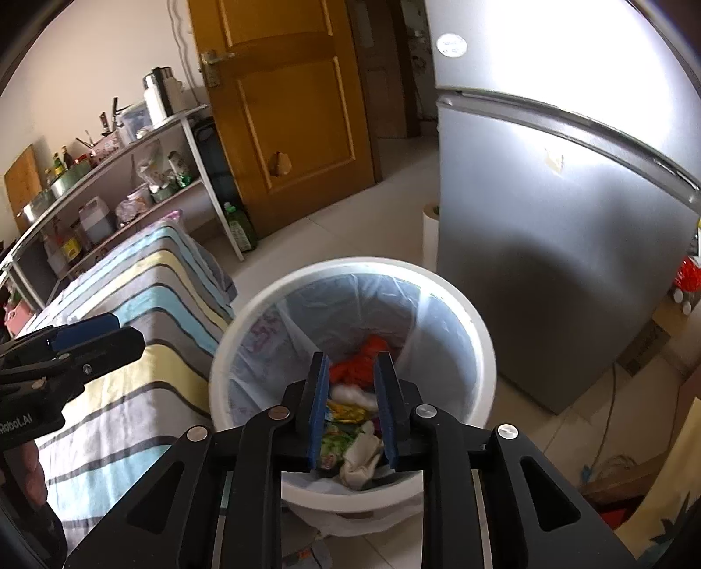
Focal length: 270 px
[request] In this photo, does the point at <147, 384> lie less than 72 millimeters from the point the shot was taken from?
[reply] Nope.
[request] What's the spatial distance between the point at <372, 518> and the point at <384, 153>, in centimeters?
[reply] Around 231 centimeters.
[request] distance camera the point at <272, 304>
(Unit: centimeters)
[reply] Around 28 centimeters.
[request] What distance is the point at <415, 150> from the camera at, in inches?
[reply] Around 79 inches.
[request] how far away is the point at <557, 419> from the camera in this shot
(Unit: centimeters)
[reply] Around 47 centimeters.
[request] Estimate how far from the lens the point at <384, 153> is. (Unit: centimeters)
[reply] Around 201 centimeters.
